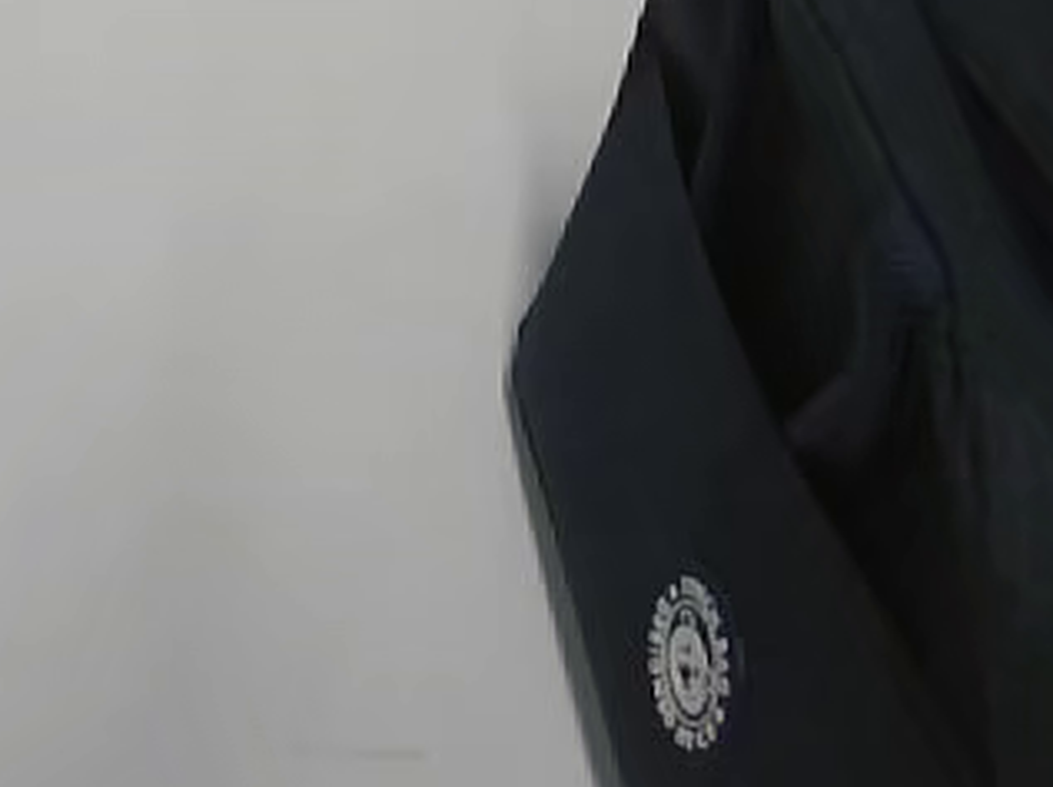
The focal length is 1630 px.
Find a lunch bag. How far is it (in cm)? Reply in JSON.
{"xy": [991, 449], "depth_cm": 26.8}
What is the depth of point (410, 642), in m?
0.399
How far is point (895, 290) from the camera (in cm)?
29.2
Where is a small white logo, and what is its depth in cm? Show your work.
Pixel: (699, 662)
Endpoints: (689, 576), (689, 752)
Apparent size = 752 - 576 = 176 px
Physical size ~ 3.6 cm
Depth = focal length * physical size / apparent size = 1630 * 3.6 / 176 = 33.3 cm
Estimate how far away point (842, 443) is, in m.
0.300
